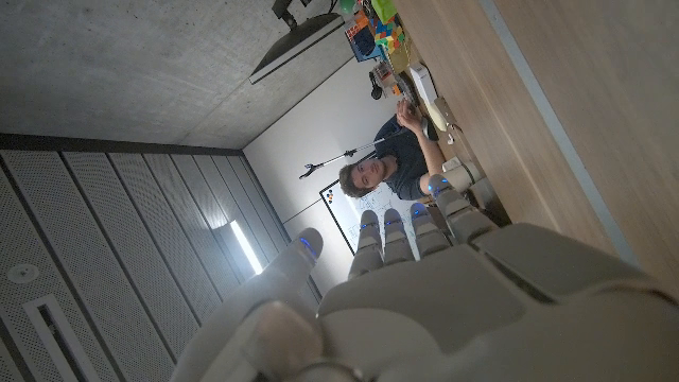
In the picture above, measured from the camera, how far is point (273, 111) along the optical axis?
228.3 cm

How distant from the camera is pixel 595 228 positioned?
0.235 meters

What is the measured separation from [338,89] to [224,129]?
1.124 metres

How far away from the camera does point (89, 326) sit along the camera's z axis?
102.6 centimetres

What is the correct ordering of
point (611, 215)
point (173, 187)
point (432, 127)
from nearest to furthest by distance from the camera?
1. point (611, 215)
2. point (432, 127)
3. point (173, 187)

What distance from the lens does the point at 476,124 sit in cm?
38.4

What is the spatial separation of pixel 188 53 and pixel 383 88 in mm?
1557

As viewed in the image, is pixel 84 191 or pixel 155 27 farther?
pixel 84 191

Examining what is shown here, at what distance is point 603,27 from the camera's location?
0.445 ft

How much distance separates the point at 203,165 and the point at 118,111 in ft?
2.551

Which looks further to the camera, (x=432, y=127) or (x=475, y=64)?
(x=432, y=127)

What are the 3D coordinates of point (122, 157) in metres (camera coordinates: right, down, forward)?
(-1.378, -0.262, 1.485)

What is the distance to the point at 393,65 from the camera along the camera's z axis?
2.473 ft

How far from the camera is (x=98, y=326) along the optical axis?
1.047m

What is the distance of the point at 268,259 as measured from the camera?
2201mm

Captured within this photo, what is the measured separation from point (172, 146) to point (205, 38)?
97.9 centimetres

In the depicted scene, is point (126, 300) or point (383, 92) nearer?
point (126, 300)

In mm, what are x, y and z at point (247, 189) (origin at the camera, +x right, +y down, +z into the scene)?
(-957, -125, 2422)

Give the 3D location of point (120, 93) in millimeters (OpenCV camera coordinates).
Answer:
(-1118, -507, 1194)

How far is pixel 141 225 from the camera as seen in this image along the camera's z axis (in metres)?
1.397

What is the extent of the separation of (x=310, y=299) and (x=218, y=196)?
1.293 meters

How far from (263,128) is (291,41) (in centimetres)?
179.9

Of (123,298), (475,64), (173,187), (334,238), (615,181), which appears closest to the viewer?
(615,181)
